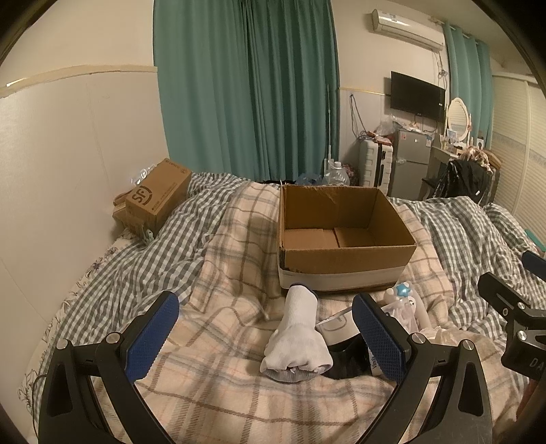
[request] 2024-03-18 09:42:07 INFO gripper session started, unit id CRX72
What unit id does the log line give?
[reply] CRX72
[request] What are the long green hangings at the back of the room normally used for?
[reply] They are curtains, normally used to cover a window and block light or give privacy.
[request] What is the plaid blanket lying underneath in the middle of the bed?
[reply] The plaid blanket is under the open brown box, along with some white and black items.
[request] From the camera's point of view, how much farther is the point at column 269, row 103 than the point at column 285, row 321? Tell me briefly.
[reply] 1.724 meters.
[request] How far back from the lens is the beige plaid blanket at pixel column 218, row 342? Tell me briefly.
[reply] Somewhere near 0.234 meters.
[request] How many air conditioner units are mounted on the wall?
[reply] There is one air conditioner unit on the wall.
[request] Depth-wise, the open brown cardboard box at pixel column 341, row 253 or the spot at pixel column 297, row 338: which comes first? Answer in a sentence.
[reply] The spot at pixel column 297, row 338 sits closer.
[request] Which lies at a shorter distance from the camera: the point at column 179, row 346 or the point at column 370, row 382? Reply in plain English.
[reply] The point at column 370, row 382, by the look of it.
